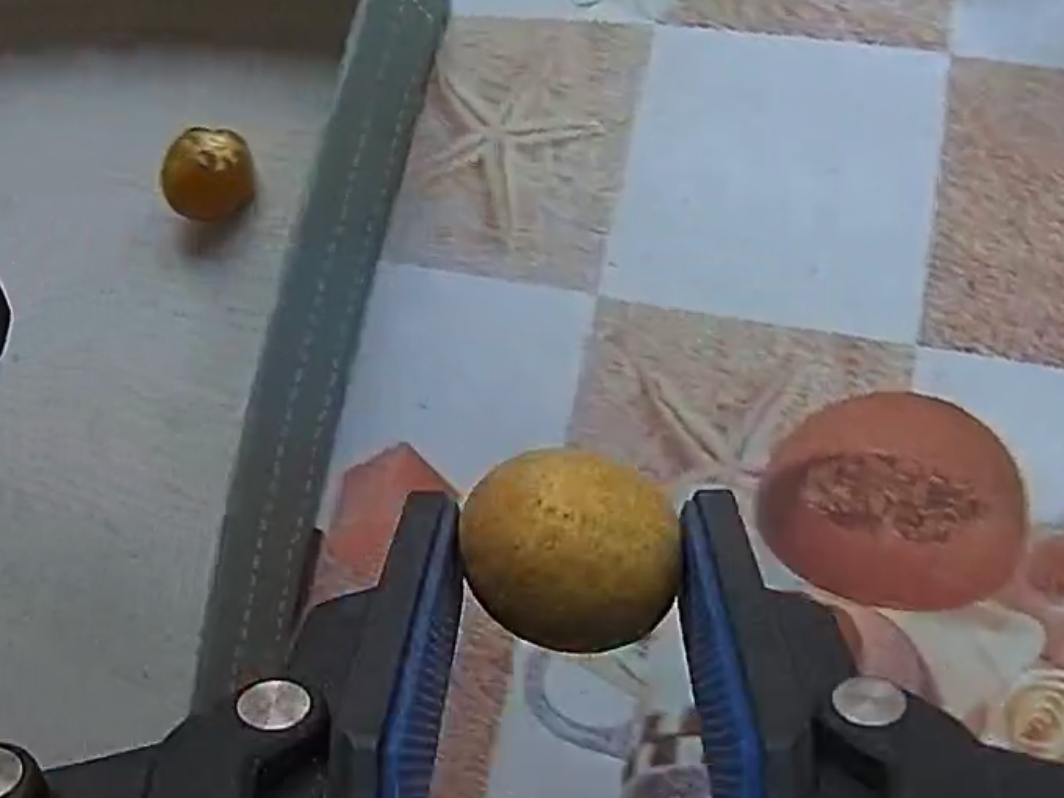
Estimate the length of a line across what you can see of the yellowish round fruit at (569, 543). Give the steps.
True span ~ 2.6 cm
Endpoints: (569, 446), (569, 654)
Span in pixels = 654 - 446 = 208 px
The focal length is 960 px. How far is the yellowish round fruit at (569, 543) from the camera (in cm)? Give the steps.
Depth = focal length * true span / span in pixels = 960 * 2.6 / 208 = 12.0 cm
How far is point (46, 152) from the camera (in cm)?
26.0
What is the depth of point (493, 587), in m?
0.11
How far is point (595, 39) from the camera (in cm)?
21.7
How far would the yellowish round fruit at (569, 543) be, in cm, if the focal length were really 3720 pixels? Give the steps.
Depth = focal length * true span / span in pixels = 3720 * 2.6 / 208 = 46.5 cm
